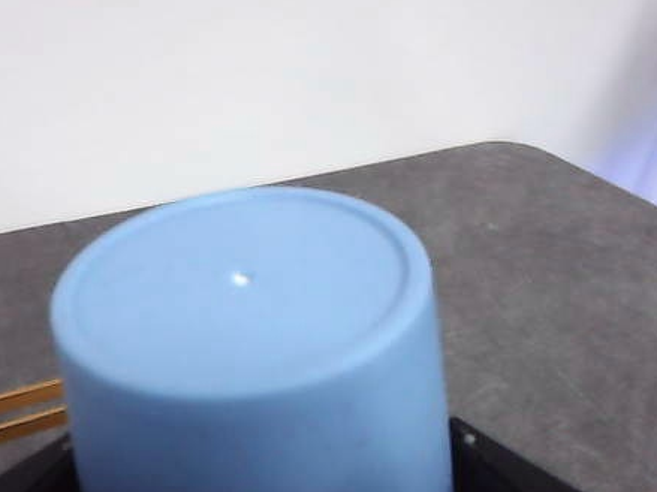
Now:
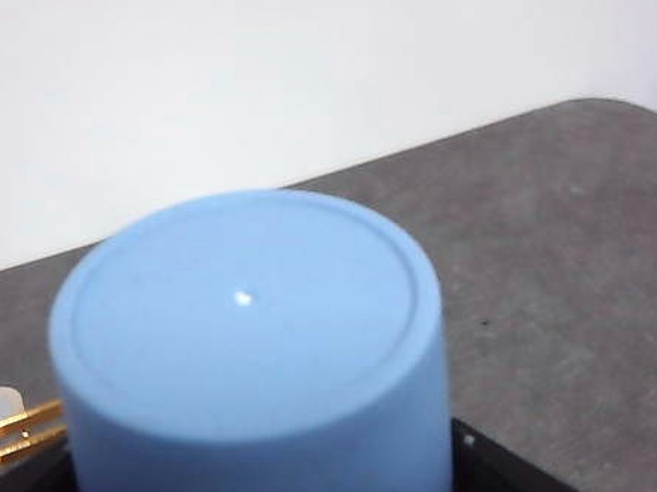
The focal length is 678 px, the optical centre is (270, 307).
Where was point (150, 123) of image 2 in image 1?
[77, 113]
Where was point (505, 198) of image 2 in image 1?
[427, 227]
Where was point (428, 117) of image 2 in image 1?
[358, 142]
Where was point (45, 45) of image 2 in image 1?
out of view
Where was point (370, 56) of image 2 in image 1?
[307, 74]
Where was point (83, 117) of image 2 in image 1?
[4, 98]
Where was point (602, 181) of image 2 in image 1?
[516, 220]
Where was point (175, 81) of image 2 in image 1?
[108, 73]
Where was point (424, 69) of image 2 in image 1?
[358, 94]
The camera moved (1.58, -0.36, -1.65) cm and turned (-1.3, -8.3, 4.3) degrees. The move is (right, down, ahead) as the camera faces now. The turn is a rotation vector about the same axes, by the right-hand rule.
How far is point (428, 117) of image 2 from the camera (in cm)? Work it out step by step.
Match in image 1: (358, 142)
Lens distortion: small
Without the rotation = (358, 142) rotated by (1.3, 8.3, -4.3) degrees = (447, 110)
Shift in x = 447 - 428 = 19 px
Pixels from centre = 447 - 270 = 177 px
Depth = (focal length * move right - pixels from centre * move ahead) / shift = (678 * 1.58 - 177 * (-1.65)) / 19 = (1071.24 - (-292.05)) / 19 = 1363.29 / 19 = 71.8 cm
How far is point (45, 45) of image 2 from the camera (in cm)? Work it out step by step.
Match in image 1: out of view, so can't triangulate
Depth by eye ~ 54.8 cm
